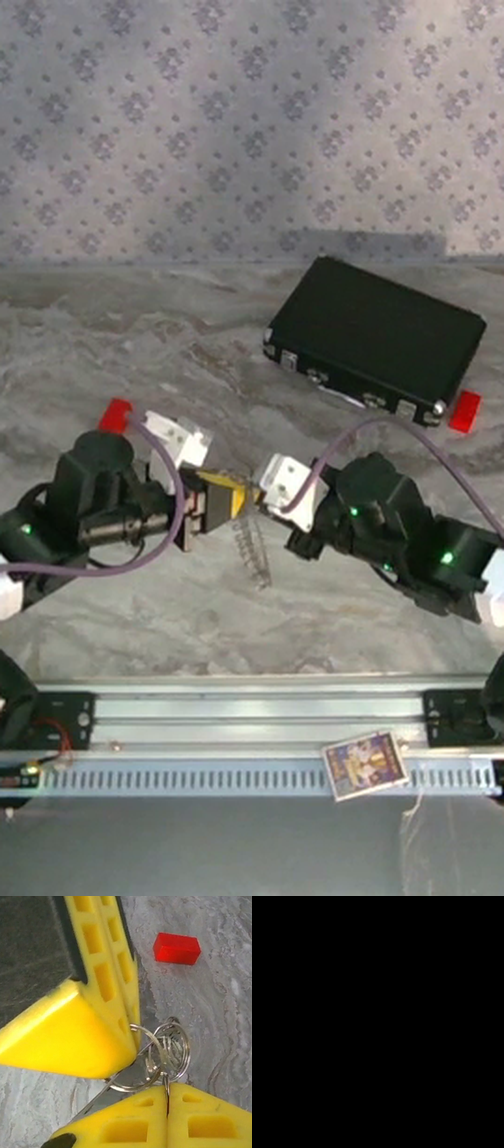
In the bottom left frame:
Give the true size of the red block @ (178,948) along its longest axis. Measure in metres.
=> 0.067 m
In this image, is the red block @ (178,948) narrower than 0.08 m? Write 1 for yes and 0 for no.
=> 1
